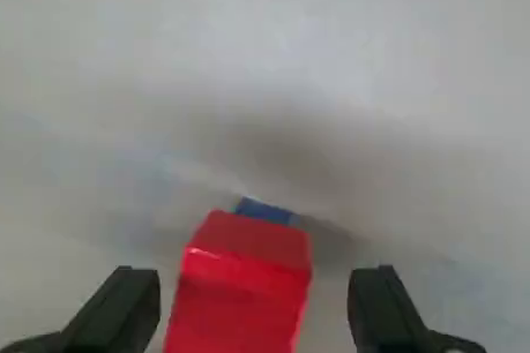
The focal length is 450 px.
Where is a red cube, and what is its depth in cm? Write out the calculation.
Position in the image: (247, 270)
Edges: (179, 282), (302, 310)
Span in the image = sqrt((302 - 179)^2 + (310 - 282)^2) = 126 px
Real span ≈ 4.6 cm
Distance = focal length * real span / span in the image = 450 * 4.6 / 126 = 16.4 cm
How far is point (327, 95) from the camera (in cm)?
26.1
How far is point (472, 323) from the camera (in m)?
0.272
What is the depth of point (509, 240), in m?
0.266
